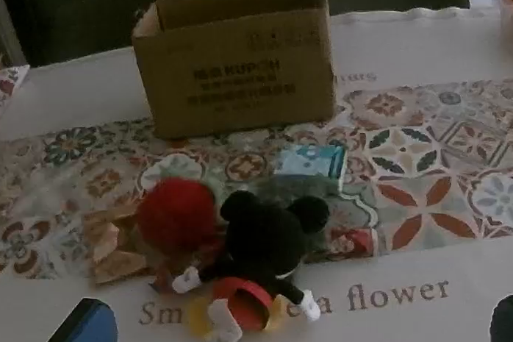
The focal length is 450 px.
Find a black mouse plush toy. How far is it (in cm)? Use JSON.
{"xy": [264, 248], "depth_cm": 34.8}
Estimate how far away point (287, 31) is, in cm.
49.7
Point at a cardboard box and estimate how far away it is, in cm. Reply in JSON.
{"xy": [236, 59], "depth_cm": 51.4}
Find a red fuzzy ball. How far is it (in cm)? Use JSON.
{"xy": [178, 212], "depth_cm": 39.3}
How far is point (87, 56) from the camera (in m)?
0.89
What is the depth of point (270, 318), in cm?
32.5
